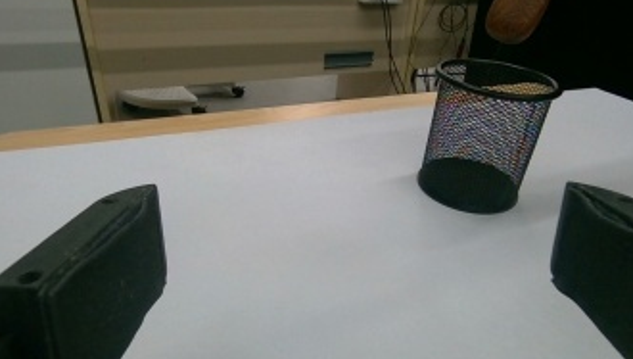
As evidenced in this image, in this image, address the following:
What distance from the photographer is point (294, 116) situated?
20.30 inches

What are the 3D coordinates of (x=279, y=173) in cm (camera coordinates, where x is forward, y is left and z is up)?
(35.5, 3.2, 0.5)

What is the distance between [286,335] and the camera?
0.213 metres

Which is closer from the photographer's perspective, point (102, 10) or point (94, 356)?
point (94, 356)

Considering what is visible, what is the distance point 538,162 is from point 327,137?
0.208 metres

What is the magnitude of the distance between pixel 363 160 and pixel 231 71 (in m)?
1.170

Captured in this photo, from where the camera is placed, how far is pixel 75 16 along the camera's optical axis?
115.4cm

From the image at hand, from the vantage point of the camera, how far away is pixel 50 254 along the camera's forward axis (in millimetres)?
63

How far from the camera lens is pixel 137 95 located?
72.23 inches

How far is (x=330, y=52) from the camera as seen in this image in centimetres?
155.5

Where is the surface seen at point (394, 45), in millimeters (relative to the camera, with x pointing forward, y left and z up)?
(1613, -302, 523)

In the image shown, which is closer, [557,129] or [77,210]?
[77,210]

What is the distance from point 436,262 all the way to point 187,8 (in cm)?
126.3

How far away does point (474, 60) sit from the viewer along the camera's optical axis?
0.341 metres

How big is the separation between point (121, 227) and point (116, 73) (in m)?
1.403

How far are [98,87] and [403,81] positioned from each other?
3.712ft

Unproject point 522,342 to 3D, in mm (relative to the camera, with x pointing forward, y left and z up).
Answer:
(218, -107, -85)

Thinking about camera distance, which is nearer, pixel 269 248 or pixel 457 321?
pixel 457 321

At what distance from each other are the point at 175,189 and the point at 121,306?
262 mm

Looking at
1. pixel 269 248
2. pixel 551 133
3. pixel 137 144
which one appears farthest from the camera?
pixel 551 133

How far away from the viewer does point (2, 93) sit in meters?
1.155

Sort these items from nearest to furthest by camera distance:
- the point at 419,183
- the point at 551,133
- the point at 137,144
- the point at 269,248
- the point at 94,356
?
the point at 94,356 → the point at 269,248 → the point at 419,183 → the point at 137,144 → the point at 551,133

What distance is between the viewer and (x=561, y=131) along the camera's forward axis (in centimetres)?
47.8
